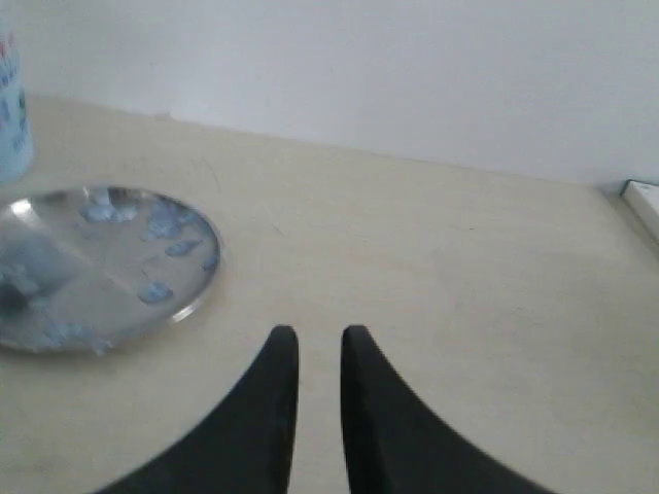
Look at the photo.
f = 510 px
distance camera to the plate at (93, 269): 412 mm
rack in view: 0
